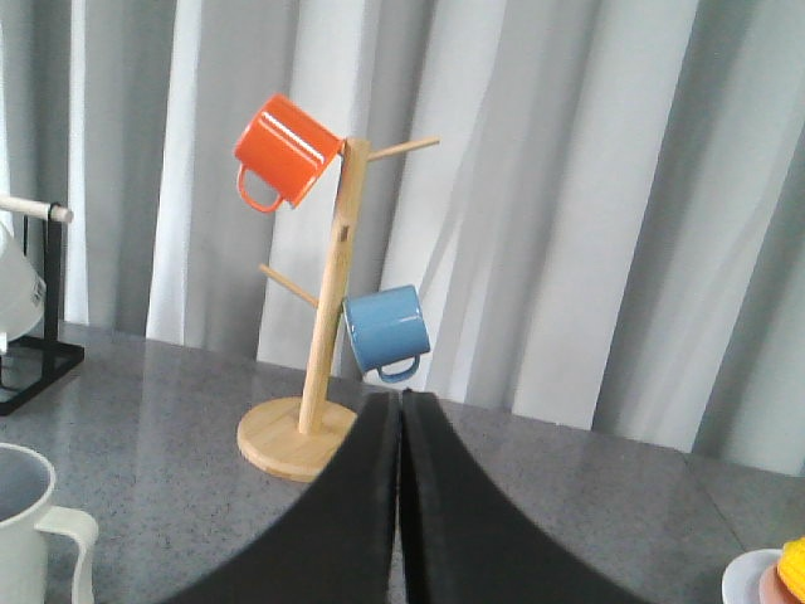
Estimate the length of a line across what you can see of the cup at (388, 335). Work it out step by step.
Real size ~ 6.6 cm
Opposite edges: (353, 344), (425, 326)
Size in pixels = sqrt((425 - 353)**2 + (344 - 326)**2) = 74 px
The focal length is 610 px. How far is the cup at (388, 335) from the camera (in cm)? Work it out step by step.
Distance from the camera = focal length * real size / size in pixels = 610 * 6.6 / 74 = 54.4 cm
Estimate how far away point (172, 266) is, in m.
0.710
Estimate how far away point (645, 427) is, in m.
0.728
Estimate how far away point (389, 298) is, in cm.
55.3
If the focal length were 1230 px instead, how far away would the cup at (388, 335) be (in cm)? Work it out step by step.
Distance from the camera = focal length * real size / size in pixels = 1230 * 6.6 / 74 = 109.7 cm
